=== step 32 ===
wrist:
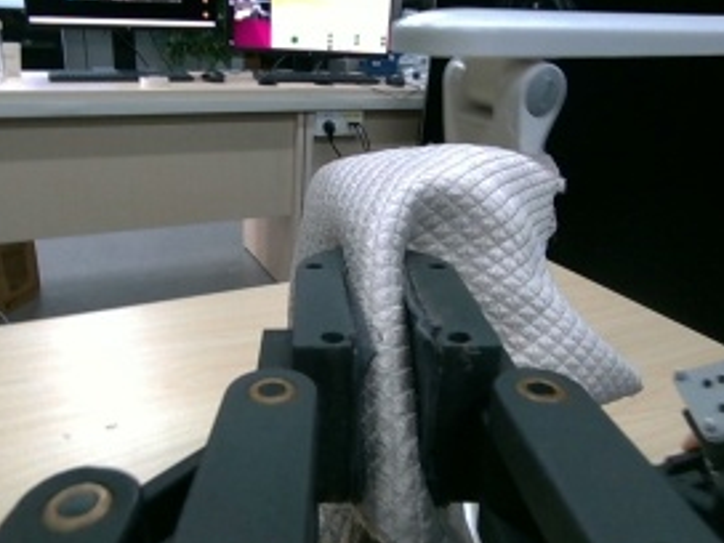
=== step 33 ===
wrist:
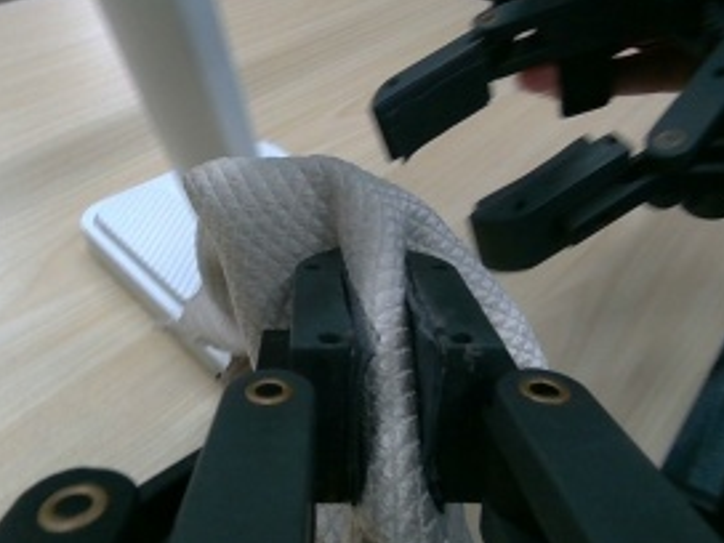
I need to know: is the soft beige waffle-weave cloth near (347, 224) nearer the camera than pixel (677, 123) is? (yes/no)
Yes
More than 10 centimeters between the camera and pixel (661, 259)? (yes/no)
Yes
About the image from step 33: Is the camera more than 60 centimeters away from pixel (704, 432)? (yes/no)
No
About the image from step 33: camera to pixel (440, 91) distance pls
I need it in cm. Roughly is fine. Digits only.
18
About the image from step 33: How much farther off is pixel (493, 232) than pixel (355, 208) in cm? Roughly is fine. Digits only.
4
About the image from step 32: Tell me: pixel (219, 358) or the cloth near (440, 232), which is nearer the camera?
cloth near (440, 232)
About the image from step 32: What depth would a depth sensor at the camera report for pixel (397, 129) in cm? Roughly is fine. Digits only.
201
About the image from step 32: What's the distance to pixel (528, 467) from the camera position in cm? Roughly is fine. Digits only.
6
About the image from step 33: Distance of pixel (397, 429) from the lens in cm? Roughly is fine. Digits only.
8
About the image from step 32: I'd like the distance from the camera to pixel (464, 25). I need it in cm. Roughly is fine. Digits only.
14
